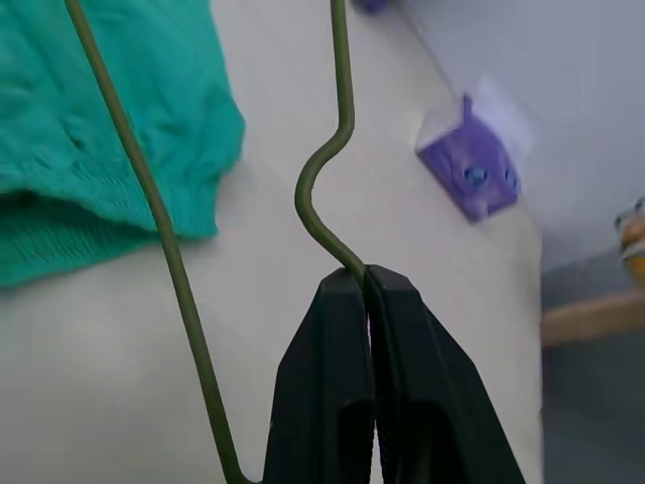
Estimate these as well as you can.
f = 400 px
Input: What's the 3D distance the surface at (217, 109) to the surface at (474, 278)?
Output: 0.336 metres
Input: Estimate depth: the surface at (84, 178).
Output: 0.147 metres
Input: what depth is the surface at (77, 123) at
Output: 0.154 metres
Input: Is the surface at (195, 214) farther from the camera than the surface at (474, 278)?
Output: no
Input: How much more distant than the surface at (217, 109) is the surface at (415, 189)?
Output: 0.198 metres
Input: Tell me the distance from the viewpoint to the surface at (86, 237).
Output: 0.147 metres
Input: Measure how far the surface at (84, 178) and the surface at (77, 123) are from each other.
Output: 0.025 metres
